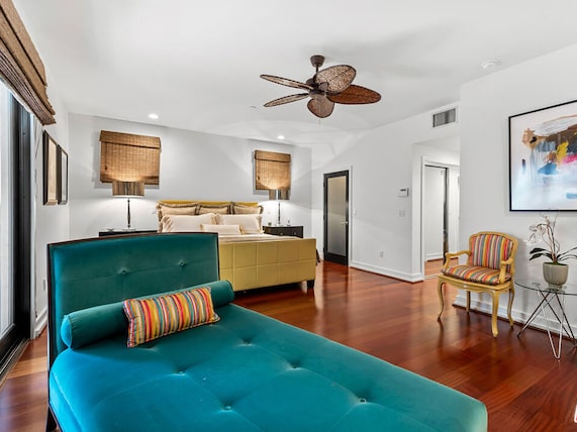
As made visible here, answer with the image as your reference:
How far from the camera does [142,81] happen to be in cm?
371

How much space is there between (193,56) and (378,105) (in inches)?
98.4

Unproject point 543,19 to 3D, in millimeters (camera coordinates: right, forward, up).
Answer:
(1950, 2371, 1504)

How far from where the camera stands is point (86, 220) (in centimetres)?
520

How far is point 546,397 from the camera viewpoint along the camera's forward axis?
1888 mm

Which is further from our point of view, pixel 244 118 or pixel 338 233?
pixel 338 233

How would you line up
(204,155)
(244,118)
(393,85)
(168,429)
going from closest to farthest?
(168,429) < (393,85) < (244,118) < (204,155)

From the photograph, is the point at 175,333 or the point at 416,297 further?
the point at 416,297

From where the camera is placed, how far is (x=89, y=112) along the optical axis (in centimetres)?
498

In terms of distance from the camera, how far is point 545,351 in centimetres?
249

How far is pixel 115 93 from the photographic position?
4.13 m

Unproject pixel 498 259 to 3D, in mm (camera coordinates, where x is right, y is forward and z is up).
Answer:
(2115, 3132, -441)

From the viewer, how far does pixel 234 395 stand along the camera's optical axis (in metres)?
1.17

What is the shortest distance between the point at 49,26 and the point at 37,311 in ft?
7.95

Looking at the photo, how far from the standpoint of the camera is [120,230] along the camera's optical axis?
17.2 feet

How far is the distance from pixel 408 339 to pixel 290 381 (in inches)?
74.2

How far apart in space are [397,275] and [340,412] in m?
4.33

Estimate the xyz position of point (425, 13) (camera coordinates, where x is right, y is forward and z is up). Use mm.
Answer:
(1021, 2330, 1502)

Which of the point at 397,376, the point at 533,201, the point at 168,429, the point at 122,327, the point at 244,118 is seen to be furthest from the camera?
the point at 244,118

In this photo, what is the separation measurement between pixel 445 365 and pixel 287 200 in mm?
4994

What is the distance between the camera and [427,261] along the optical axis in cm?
642

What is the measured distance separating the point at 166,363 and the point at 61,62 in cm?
335
